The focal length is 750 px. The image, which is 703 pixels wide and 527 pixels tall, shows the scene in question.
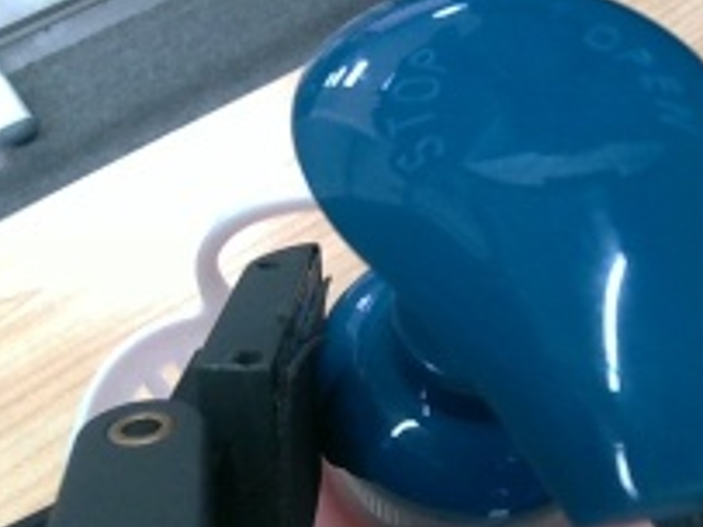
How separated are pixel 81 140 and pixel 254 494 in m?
1.362

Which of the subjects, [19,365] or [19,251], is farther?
[19,251]

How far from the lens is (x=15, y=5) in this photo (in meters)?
1.612

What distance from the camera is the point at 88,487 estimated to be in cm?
6.7

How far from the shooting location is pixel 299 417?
8.8 cm

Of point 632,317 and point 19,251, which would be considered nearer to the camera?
point 632,317

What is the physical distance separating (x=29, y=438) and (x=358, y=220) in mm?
240

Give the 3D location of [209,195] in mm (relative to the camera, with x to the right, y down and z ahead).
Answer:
(-60, -28, 331)

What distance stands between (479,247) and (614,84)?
1.9cm

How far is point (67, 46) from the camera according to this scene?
1.511 meters

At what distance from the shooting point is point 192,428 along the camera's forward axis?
7.6 cm

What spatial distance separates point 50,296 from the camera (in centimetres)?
30.7

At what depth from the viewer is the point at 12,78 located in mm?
1467

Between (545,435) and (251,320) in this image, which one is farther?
(251,320)

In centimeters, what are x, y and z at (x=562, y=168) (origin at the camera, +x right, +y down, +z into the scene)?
(1.7, -0.8, 6.1)

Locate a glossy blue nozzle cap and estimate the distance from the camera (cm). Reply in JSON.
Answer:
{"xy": [531, 234], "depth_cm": 6.0}

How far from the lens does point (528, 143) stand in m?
0.062

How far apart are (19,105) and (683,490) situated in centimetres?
145.7

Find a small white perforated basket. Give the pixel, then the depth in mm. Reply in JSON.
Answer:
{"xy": [119, 376], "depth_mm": 175}
